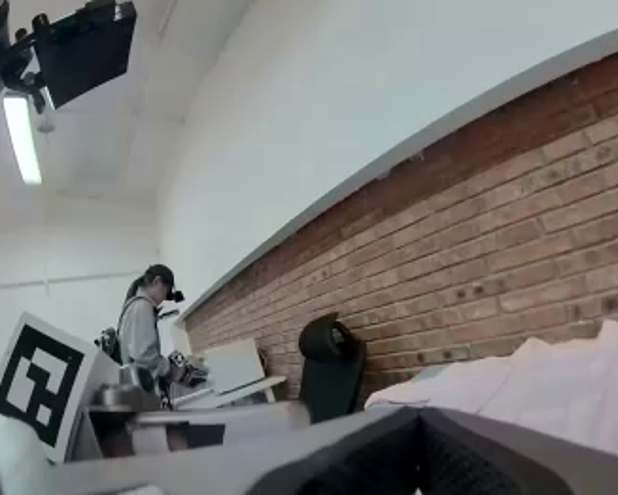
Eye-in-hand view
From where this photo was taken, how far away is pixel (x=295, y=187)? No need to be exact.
1186 mm.
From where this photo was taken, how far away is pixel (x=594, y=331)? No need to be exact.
428 mm.
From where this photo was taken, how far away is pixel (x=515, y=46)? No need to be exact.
473 mm.
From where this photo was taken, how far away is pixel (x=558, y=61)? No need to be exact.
410 mm.
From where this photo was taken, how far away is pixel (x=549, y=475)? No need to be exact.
39 mm.
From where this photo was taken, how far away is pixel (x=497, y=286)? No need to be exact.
646 mm.
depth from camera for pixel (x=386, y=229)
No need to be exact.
977 mm.
